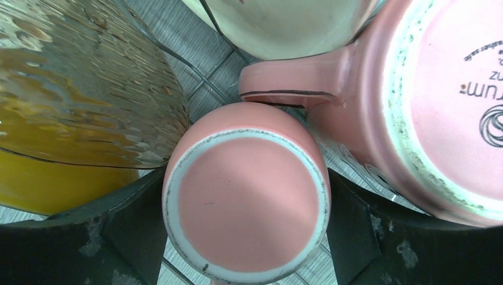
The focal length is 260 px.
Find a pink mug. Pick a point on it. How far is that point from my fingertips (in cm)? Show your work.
Where the fingertips would meet: at (247, 172), depth: about 14.9 cm
Pink mug: at (247, 188), depth: about 9.0 cm
Forward = object depth - fingertip depth = 9.0 - 14.9 = -5.9 cm
Right of the fingertips: about 0.1 cm
Down from the fingertips: about -0.1 cm
Straight-line distance = sqrt(forward^2 + right^2 + down^2) = sqrt((-5.9)^2 + 0.1^2 + (-0.1)^2) = 5.9 cm
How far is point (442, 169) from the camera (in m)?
0.071
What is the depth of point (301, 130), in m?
0.100
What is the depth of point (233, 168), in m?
0.089
